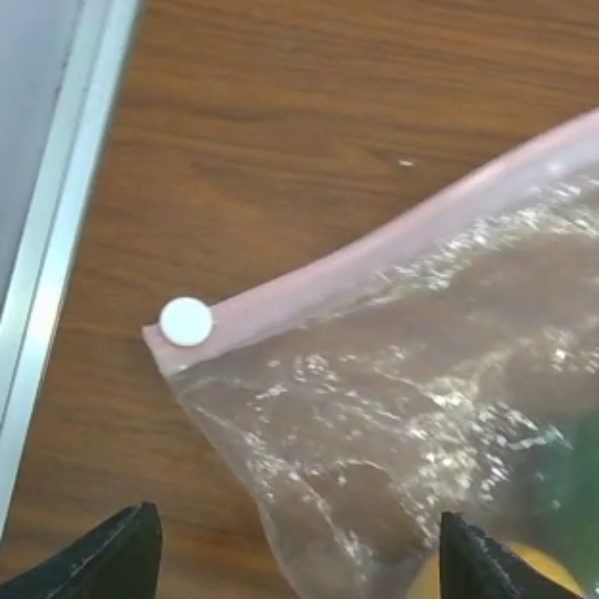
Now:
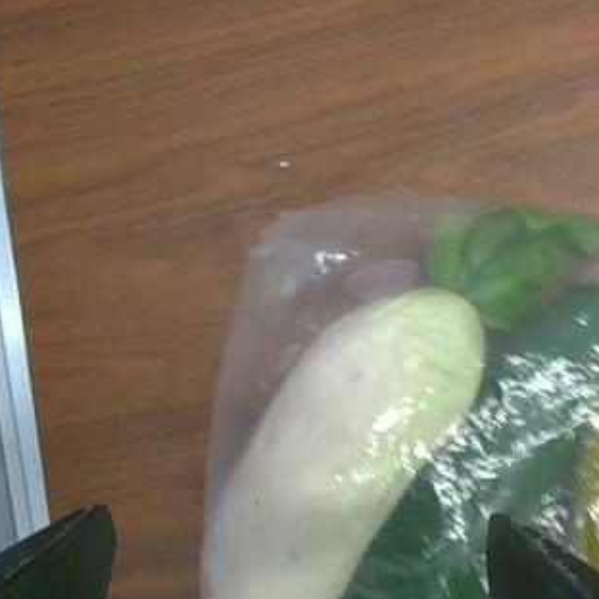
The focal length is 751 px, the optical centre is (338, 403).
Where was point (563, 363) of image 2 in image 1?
moved
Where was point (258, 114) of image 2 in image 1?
[397, 109]
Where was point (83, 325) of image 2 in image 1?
[149, 239]
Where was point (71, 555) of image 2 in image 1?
on the gripper
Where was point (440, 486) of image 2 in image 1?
moved
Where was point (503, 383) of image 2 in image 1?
moved
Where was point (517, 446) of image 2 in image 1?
moved
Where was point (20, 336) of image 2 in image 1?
[78, 226]
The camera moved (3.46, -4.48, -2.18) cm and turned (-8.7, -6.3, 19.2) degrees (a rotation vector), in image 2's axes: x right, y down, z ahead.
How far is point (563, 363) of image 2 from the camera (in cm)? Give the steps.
In image 1: it moved, so can't triangulate
Depth by eye ≈ 21.8 cm
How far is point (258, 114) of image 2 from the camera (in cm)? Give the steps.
In image 1: (397, 109)
Lens distortion: small
Without the rotation = (397, 109) rotated by (8.7, 6.3, -19.2) degrees = (358, -51)
Disparity in y = -51 - 114 = -165 px
Pixels from centre = -51 - 403 = -454 px
Depth = (focal length * move down - pixels from centre * move ahead) / disparity = (751 * (-4.48) - (-454) * (-2.18)) / (-165) = (-3364.48 - 989.72) / (-165) = -4354.2 / (-165) = 26.4 cm
